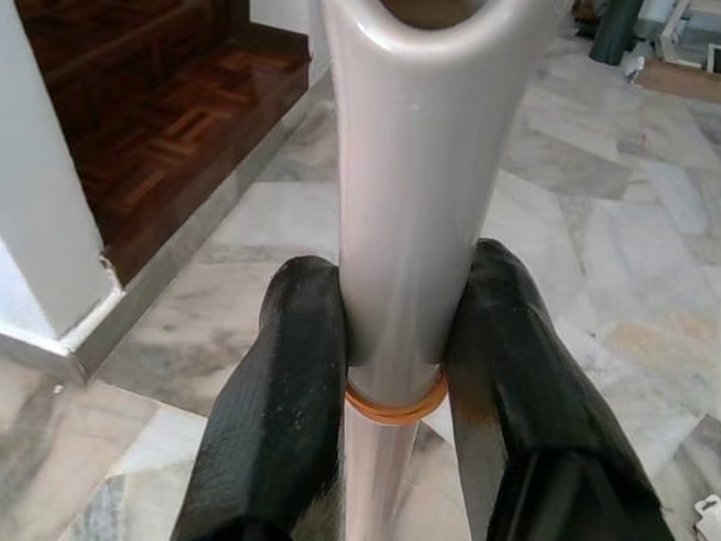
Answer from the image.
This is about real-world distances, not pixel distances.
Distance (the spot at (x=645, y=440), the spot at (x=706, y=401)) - 6.8 inches
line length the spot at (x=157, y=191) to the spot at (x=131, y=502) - 21.5 inches
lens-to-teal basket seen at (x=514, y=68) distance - no teal basket visible
